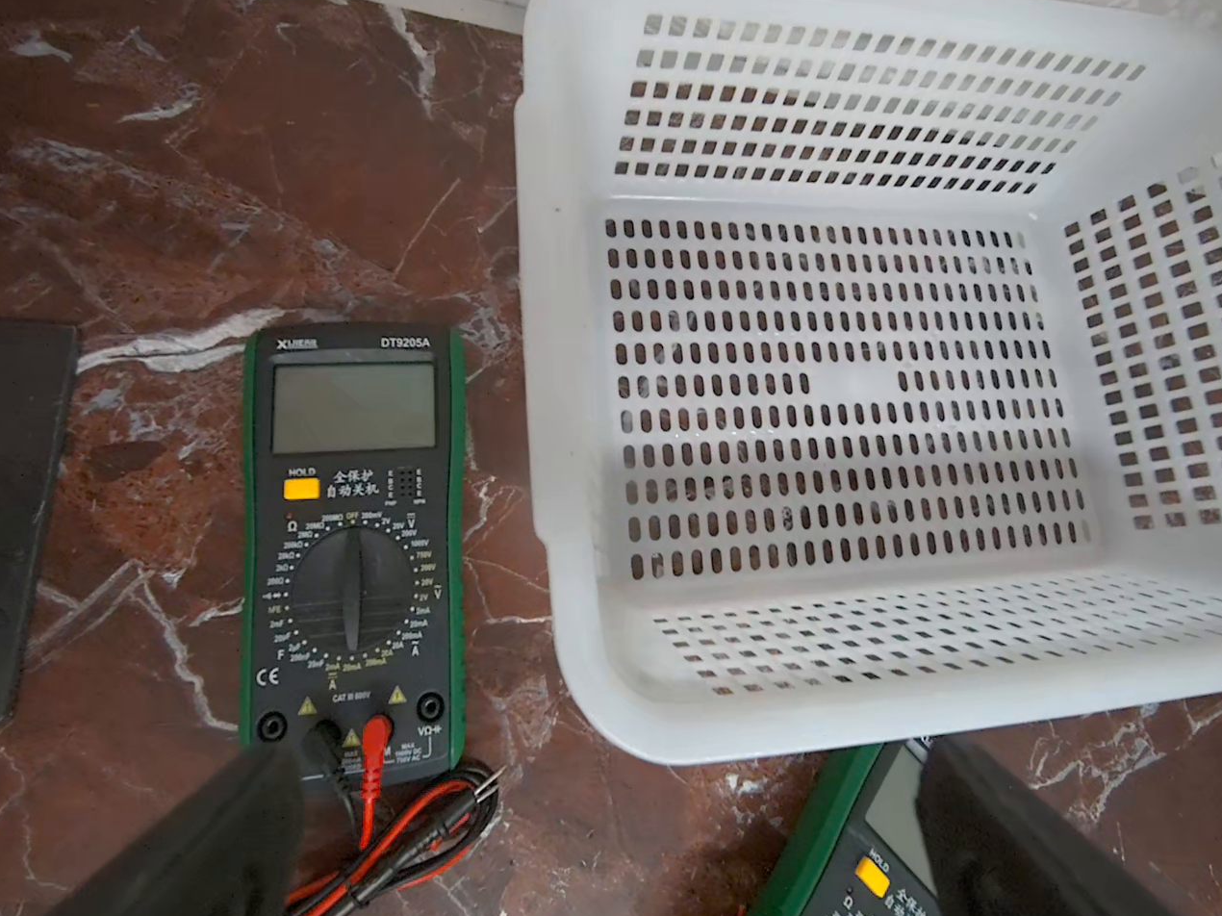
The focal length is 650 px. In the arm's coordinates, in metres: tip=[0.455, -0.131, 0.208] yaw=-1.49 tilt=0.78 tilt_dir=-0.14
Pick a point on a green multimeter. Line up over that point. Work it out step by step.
Green multimeter: pixel (352, 555)
Spot straight below the gripper: (511, 670)
Gap right in the picture ≈ -0.065 m
Gap up in the picture ≈ 0.041 m
Picture right, in the arm's axes = (cos(yaw), sin(yaw)) = (cos(-1.49), sin(-1.49)) = (0.081, -0.997)
Picture up, in the arm's axes = (-sin(yaw), cos(yaw)) = (0.997, 0.081)
Move = gap right × picture right + gap up × picture up = -0.065 × (0.081, -0.997) + 0.041 × (0.997, 0.081) = (0.036, 0.068) m
Goal = tip + move = (0.455, -0.131) + (0.036, 0.068) = (0.491, -0.063) m
Distance to move = √(0.036² + 0.068²) = 0.077 m
Lined up to begin with (within 0.02 m)? 0.077 ≥ 0.02, so no
